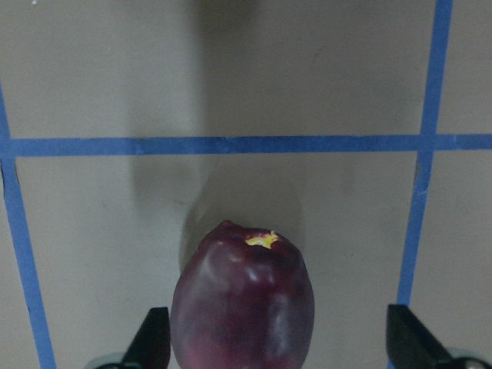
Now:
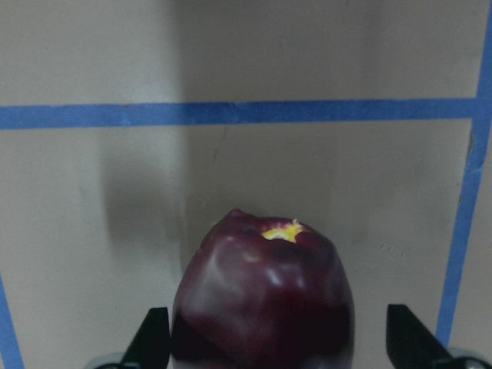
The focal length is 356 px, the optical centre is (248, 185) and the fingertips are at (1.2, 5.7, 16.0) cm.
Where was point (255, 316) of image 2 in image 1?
[236, 304]
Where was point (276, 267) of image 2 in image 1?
[254, 266]
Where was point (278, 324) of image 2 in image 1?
[254, 311]
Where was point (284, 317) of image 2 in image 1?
[258, 306]
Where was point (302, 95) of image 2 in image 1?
[279, 132]
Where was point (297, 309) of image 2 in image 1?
[269, 299]
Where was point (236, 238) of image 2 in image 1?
[225, 243]
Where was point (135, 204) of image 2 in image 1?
[146, 215]
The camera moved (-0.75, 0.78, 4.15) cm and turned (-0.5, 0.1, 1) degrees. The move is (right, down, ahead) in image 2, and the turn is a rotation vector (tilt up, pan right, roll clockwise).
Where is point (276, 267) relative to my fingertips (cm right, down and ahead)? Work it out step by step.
In image 1: (254, 266)
Lens distortion: small
With the camera's turn undone = (254, 266) rotated by (0.5, -0.1, -1) degrees = (255, 263)
Shift in x = 255 - 276 = -21 px
Pixels from centre = 255 - 248 = 7 px
Depth = (focal length * move right - pixels from centre * move ahead) / shift = (356 * (-0.75) - 7 * 4.15) / (-21) = (-267 - 29.05) / (-21) = -296.05 / (-21) = 14.1 cm
Right of the camera = (x - centre x) * depth / focal length = (276 - 248) * 14.1 / 356 = 1.1 cm
Down from the camera = (y - centre y) * depth / focal length = (267 - 185) * 14.1 / 356 = 3.2 cm
Offset = (right, down, depth) - fingertips = (1.1, 3.2, 14.1) - (1.2, 5.7, 16.0) = (-0.1, -2.5, -1.9) cm
Would the fingertips close on that exact spot? no
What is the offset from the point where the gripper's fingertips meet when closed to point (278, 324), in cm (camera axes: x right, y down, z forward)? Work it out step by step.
In image 1: (254, 311)
Lens distortion: small
With the camera's turn undone = (254, 311) rotated by (0.5, -0.1, -1) degrees = (256, 307)
Shift in x = 256 - 278 = -22 px
Pixels from centre = 256 - 248 = 8 px
Depth = (focal length * move right - pixels from centre * move ahead) / shift = (356 * (-0.75) - 8 * 4.15) / (-22) = (-267 - 33.2) / (-22) = -300.2 / (-22) = 13.6 cm
Right of the camera = (x - centre x) * depth / focal length = (278 - 248) * 13.6 / 356 = 1.1 cm
Down from the camera = (y - centre y) * depth / focal length = (324 - 185) * 13.6 / 356 = 5.3 cm
Offset = (right, down, depth) - fingertips = (1.1, 5.3, 13.6) - (1.2, 5.7, 16.0) = (-0.1, -0.4, -2.4) cm
Would the fingertips close on that exact spot? yes
